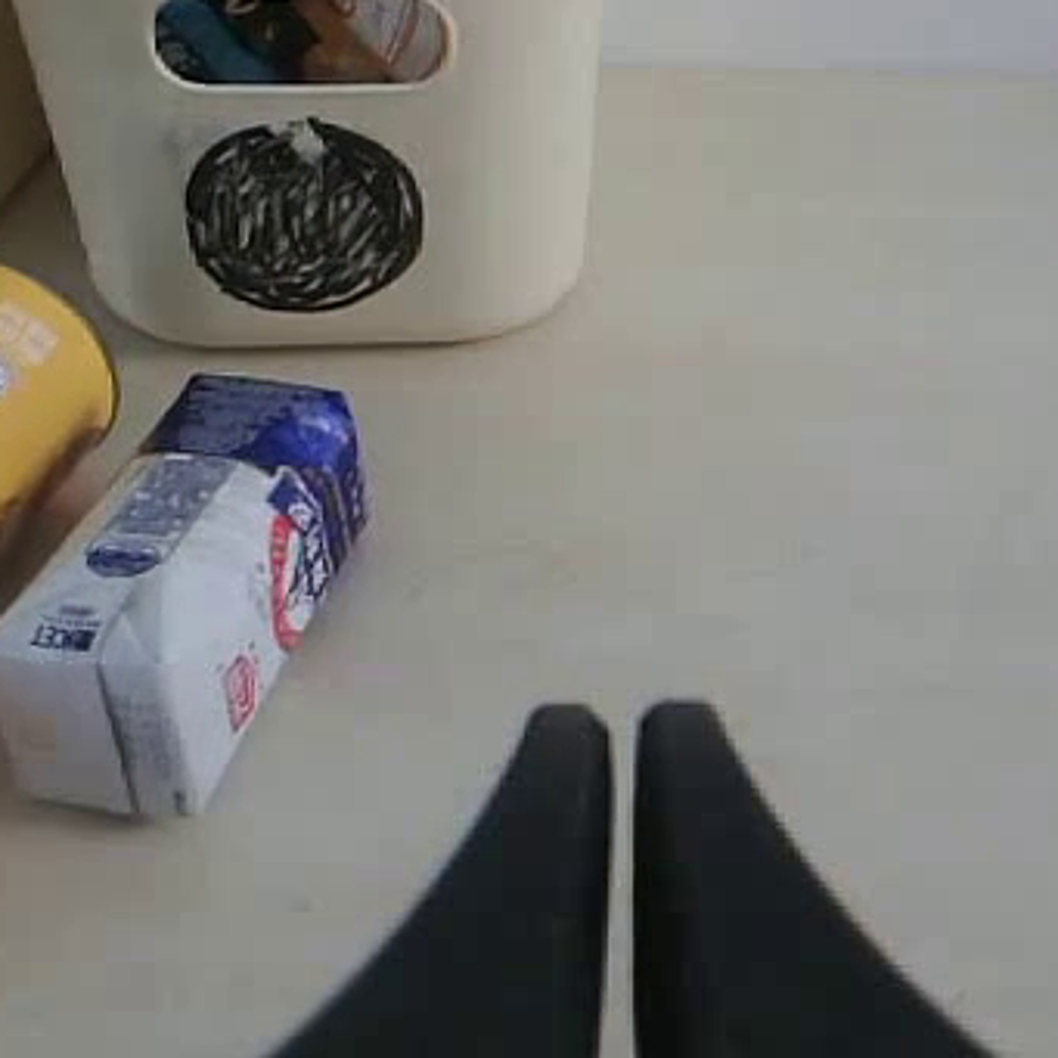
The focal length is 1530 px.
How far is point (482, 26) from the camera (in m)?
0.415
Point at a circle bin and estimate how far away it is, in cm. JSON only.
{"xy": [476, 153], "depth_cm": 44.1}
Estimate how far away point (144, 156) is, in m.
0.433
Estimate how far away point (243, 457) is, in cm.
35.9
